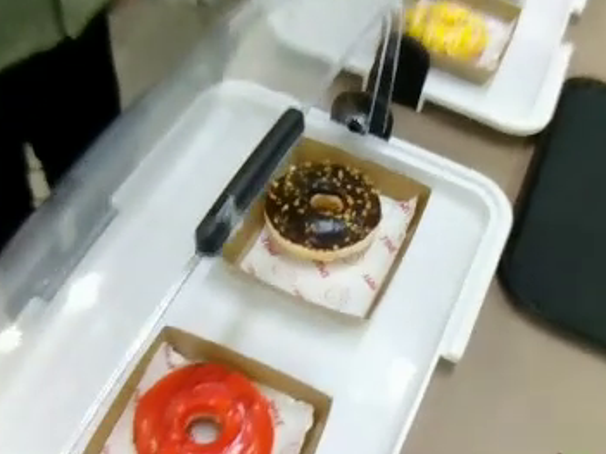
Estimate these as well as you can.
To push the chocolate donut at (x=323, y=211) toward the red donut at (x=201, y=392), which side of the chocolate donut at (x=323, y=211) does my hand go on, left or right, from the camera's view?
Right

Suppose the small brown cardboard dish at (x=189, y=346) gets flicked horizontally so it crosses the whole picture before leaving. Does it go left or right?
Right

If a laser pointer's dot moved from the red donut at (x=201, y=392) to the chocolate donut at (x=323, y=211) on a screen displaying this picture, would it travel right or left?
Right

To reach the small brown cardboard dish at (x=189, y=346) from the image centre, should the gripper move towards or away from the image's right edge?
Away from

